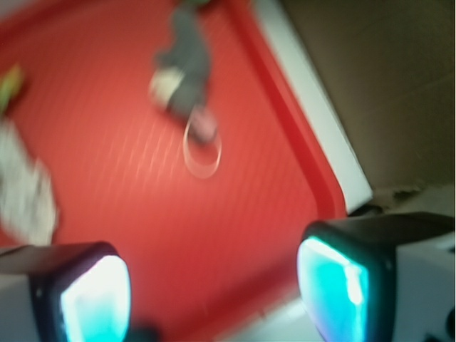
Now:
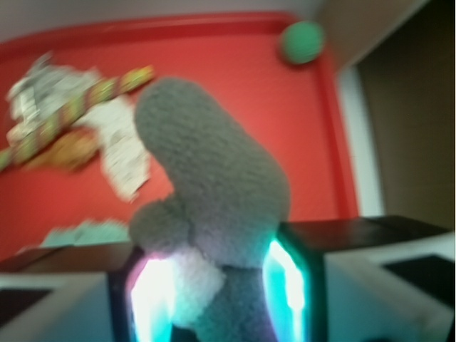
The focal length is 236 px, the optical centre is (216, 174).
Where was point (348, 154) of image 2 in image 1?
[294, 96]
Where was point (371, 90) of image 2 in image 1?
[296, 12]
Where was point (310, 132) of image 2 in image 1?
[243, 84]
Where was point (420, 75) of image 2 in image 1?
out of view
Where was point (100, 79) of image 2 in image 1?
out of view
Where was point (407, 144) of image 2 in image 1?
[356, 61]
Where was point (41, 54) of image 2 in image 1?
out of view
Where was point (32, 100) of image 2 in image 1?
out of view
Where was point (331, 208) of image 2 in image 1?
[295, 164]
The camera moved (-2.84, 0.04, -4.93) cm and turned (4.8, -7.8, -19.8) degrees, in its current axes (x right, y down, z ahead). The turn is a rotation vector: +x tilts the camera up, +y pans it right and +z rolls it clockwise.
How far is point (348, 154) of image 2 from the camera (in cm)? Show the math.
In image 1: (294, 96)
Lens distortion: small
With the camera's turn undone = (294, 96) rotated by (-4.8, 7.8, 19.8) degrees = (349, 151)
Disparity in y = 151 - 154 = -3 px, too small to triangulate
Depth by eye: about 23.4 cm
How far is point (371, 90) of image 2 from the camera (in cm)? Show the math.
In image 1: (296, 12)
Lens distortion: too large to triangulate
Depth by eye: about 24.9 cm
